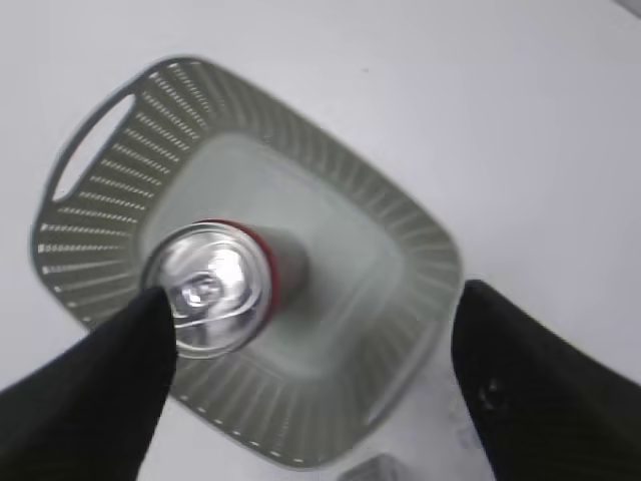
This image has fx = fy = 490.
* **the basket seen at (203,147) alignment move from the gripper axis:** 7.8 cm to the left; 2.5 cm down
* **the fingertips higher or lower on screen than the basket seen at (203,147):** lower
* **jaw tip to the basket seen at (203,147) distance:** 26.2 cm
